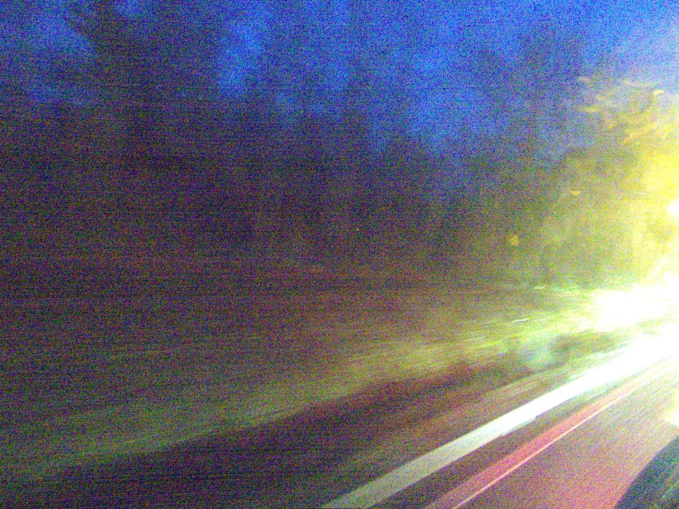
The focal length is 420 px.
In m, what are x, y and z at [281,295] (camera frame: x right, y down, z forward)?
(-0.77, 0.51, 5.53)

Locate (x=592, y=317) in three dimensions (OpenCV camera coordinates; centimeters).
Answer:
(537, 128, 911)

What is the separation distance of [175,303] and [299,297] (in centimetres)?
163

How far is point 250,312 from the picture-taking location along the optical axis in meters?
4.88

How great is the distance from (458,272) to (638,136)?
35.4 feet

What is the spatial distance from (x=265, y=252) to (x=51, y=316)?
723cm

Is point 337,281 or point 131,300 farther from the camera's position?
point 337,281

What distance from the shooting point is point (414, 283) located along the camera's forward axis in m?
8.95

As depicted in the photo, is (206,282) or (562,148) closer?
(206,282)

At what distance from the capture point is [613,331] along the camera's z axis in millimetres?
8901

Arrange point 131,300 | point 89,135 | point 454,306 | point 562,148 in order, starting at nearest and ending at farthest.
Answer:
point 131,300
point 89,135
point 454,306
point 562,148

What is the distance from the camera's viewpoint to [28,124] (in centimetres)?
489

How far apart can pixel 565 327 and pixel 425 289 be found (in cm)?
278

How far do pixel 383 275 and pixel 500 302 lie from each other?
8.21 feet

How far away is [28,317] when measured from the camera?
3.66 metres

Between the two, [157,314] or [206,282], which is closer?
[157,314]

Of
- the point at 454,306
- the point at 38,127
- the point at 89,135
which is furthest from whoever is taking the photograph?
the point at 454,306

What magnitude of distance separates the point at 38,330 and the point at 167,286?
157cm

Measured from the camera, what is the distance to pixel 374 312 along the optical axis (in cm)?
598

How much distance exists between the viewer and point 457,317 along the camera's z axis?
22.7ft

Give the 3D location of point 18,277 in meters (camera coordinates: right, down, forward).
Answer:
(-3.35, 0.23, 4.30)

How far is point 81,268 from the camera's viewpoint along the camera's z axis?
16.7 feet

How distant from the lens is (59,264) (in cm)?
497
